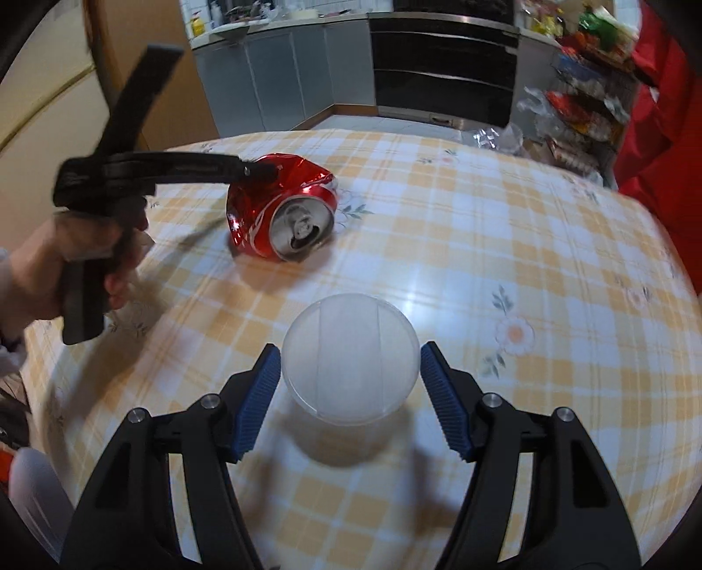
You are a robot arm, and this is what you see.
Locate the translucent white plastic lid and estimate the distance from the camera (centimetres). Write "not visible" for anything that's not in the picture.
=> column 349, row 359, 11.6 cm
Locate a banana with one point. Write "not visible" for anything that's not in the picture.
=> not visible
